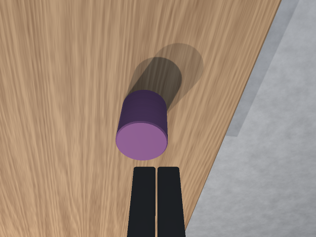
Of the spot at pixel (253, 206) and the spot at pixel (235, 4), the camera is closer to the spot at pixel (235, 4).
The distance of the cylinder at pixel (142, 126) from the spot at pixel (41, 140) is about one hundred twenty-two millimetres.
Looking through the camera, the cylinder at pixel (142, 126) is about one hundred eighty millimetres away.
